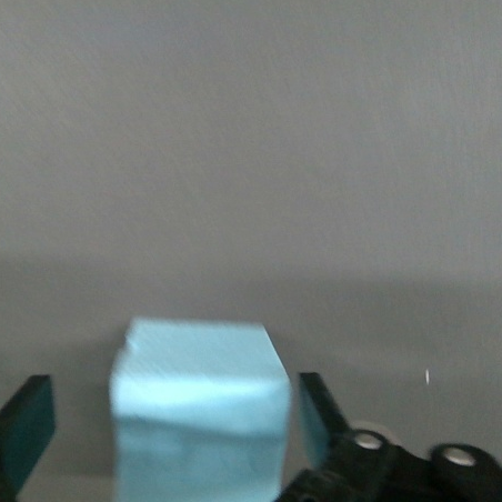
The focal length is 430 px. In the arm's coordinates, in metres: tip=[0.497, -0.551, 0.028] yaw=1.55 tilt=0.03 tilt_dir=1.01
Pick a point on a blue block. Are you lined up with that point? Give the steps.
Blue block: pixel (199, 408)
Going straight down, the gripper lands at: (177, 402)
Error right in the picture ≈ 0.008 m
Error up in the picture ≈ 0.008 m
Picture right, in the arm's axes = (cos(yaw), sin(yaw)) = (cos(1.55), sin(1.55)) = (0.021, 1.000)
Picture up, in the arm's axes = (-sin(yaw), cos(yaw)) = (-1.000, 0.021)
Move = error right × picture right + error up × picture up = 0.008 × (0.021, 1.000) + 0.008 × (-1.000, 0.021) = (-0.008, 0.008) m
Target = tip + move = (0.497, -0.551) + (-0.008, 0.008) = (0.489, -0.543) m
Distance to move = √((-0.008)² + 0.008²) = 0.011 m
Lined up (within 0.02 m)? 0.011 < 0.02, so yes
